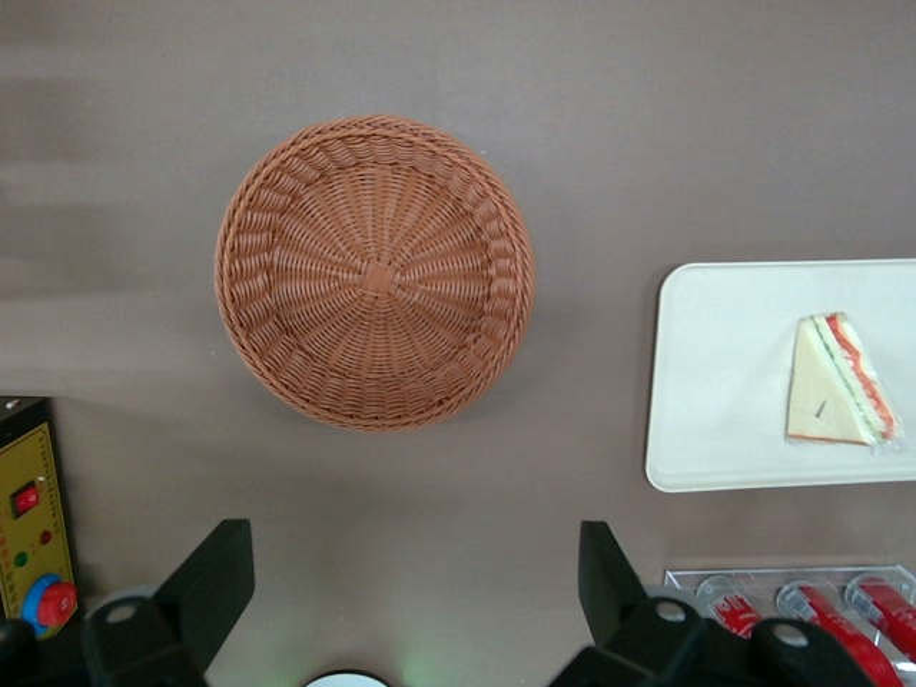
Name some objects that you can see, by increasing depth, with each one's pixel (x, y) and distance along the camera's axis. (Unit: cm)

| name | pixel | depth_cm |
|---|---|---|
| round wicker basket | [375, 272] | 55.1 |
| yellow control box | [37, 587] | 55.2 |
| white rectangular tray | [724, 331] | 60.3 |
| red soda can | [724, 598] | 64.9 |
| red soda can | [800, 600] | 66.0 |
| clear plastic container | [760, 587] | 67.8 |

